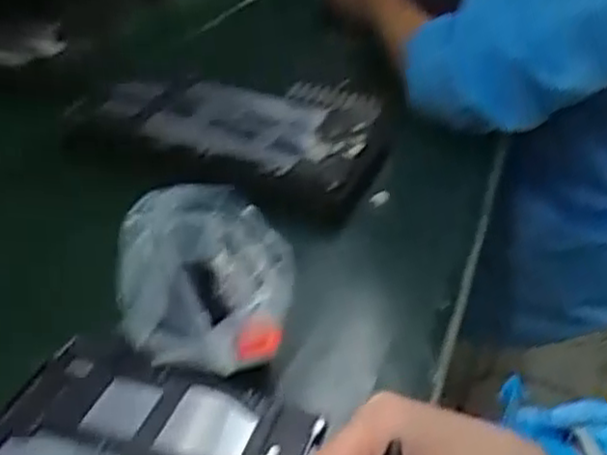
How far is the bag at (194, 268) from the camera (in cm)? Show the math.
Opposite edges: (205, 184), (205, 371)
Real size ≈ 11.0 cm
Apparent size = 371 - 184 = 187 px
Focal length ≈ 740 px
Depth = focal length · real size / apparent size = 740 · 11.0 / 187 = 43.5 cm
